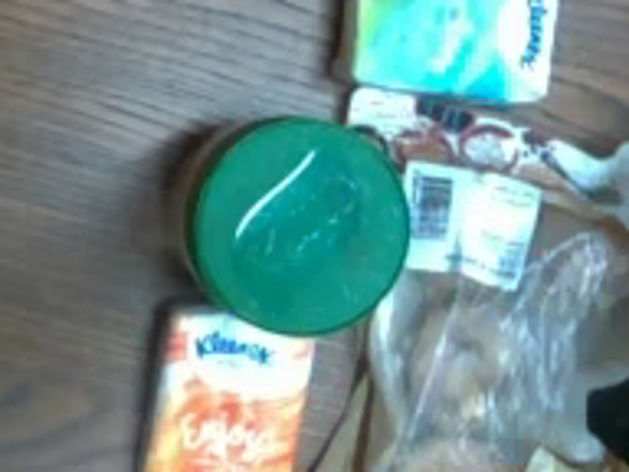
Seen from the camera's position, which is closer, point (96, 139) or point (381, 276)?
point (381, 276)

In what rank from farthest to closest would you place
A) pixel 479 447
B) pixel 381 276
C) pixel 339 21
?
pixel 479 447 > pixel 339 21 > pixel 381 276

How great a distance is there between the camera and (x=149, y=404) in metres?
0.394

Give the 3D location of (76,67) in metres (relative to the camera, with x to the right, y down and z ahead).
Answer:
(-0.086, -0.061, 0.377)

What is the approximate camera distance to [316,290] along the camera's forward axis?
1.042 ft

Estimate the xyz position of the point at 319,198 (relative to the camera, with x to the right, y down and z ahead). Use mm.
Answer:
(1, -11, 314)

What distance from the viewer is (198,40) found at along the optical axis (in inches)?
15.19

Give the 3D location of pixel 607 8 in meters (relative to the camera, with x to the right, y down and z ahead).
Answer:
(0.111, -0.088, 0.420)

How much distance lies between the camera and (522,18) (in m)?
0.382

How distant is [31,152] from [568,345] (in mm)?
218

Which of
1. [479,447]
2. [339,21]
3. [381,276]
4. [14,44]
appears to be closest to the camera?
[381,276]

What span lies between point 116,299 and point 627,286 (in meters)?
0.198

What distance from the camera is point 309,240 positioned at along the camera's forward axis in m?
0.315

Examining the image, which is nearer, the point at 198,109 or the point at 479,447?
the point at 198,109

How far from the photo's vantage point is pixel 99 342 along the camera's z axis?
38.8cm

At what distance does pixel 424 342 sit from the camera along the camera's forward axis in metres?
0.415

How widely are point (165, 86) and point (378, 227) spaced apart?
0.110 m

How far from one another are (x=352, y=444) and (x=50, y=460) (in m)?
0.113

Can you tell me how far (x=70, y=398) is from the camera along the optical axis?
387 mm

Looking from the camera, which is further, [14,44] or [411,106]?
[411,106]

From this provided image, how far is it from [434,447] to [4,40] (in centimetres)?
22.2

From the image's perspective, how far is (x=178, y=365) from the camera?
0.371 metres

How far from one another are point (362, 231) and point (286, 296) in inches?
1.16
